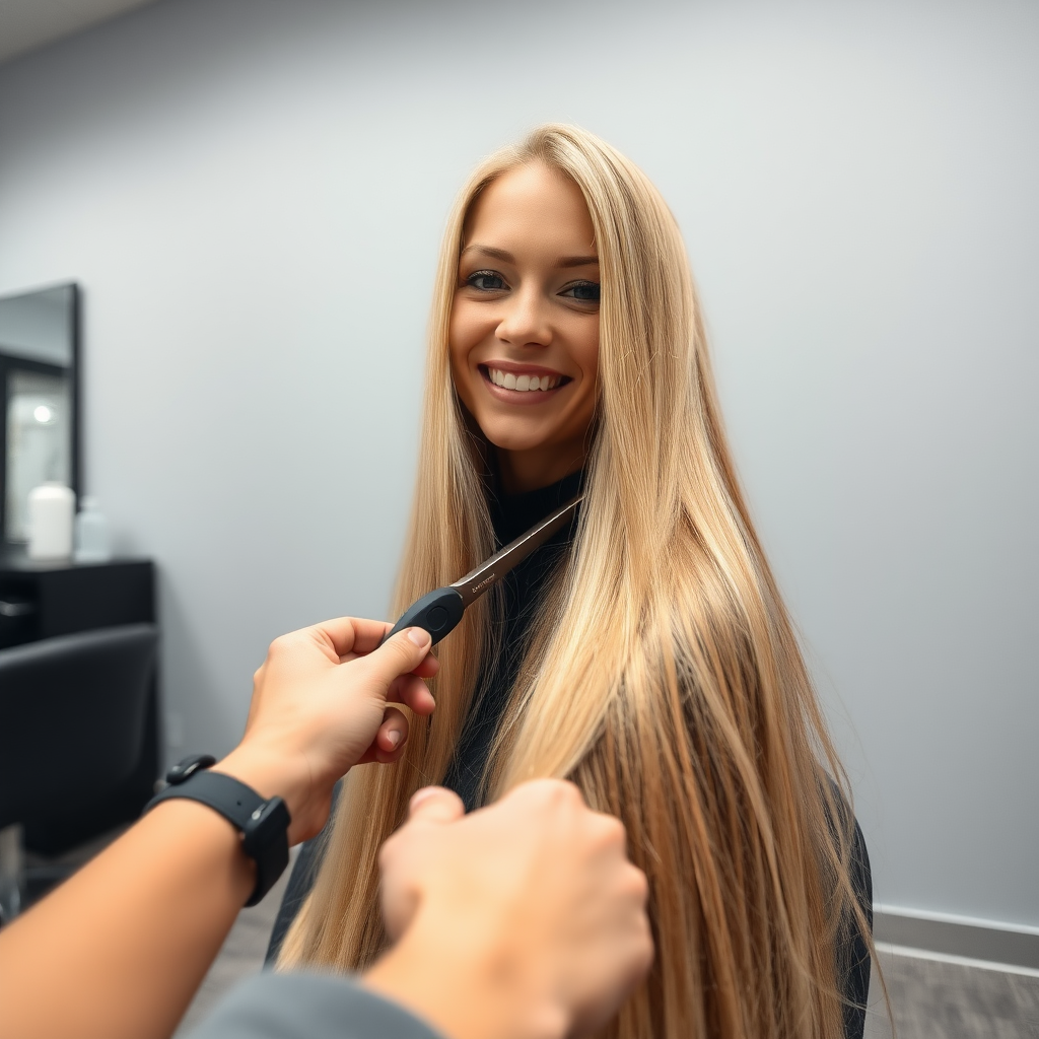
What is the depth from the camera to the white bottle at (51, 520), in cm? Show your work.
Edge pixels: (51, 482), (51, 559)
True size across the line of sight: about 25.8 cm
Apparent size = 559 - 482 = 77 px
Focal length: about 750 px
Depth = focal length * true size / apparent size = 750 * 25.8 / 77 = 251.3 cm
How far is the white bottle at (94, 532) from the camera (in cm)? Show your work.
Edge pixels: (91, 495), (91, 561)
True size across the line of sight: about 22.9 cm
Apparent size = 561 - 495 = 66 px
Depth = focal length * true size / apparent size = 750 * 22.9 / 66 = 260.2 cm
